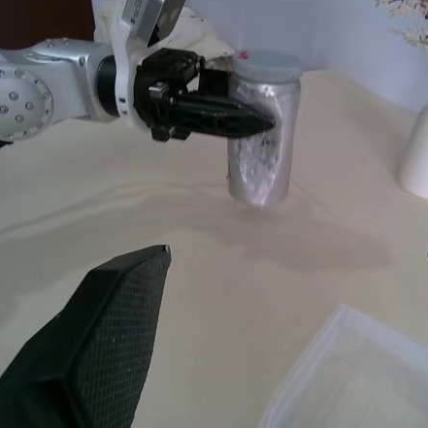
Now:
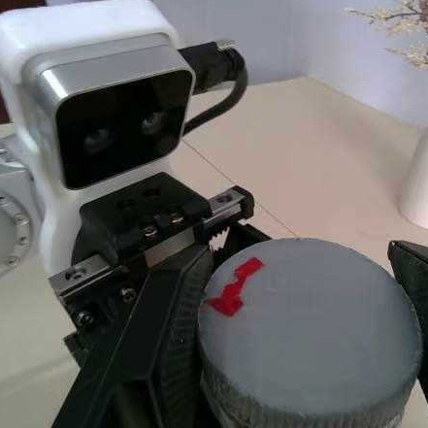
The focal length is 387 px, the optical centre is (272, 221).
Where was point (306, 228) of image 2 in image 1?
[311, 187]
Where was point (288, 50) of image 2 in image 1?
[311, 44]
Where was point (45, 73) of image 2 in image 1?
out of view
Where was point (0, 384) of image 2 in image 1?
[54, 270]
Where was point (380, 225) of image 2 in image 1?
[377, 190]
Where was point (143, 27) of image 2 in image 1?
out of view
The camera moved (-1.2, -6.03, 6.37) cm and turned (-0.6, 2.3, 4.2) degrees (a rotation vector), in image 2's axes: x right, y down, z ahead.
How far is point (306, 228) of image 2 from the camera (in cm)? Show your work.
In image 1: (311, 187)
Lens distortion: small
With the camera's turn undone = (311, 187) rotated by (0.6, -2.3, -4.2) degrees = (293, 181)
Shift in y = 181 − 228 = -47 px
Pixels from centre = 181 − 221 = -40 px
Depth = (focal length × move down − pixels from centre × move ahead) / shift = (387 × (-6.03) − (-40) × 6.37) / (-47) = (-2333.61 − (-254.8)) / (-47) = -2078.81 / (-47) = 44.2 cm
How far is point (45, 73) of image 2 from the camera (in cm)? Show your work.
In image 1: out of view, so can't triangulate
Estimated depth ≈ 9.0 cm
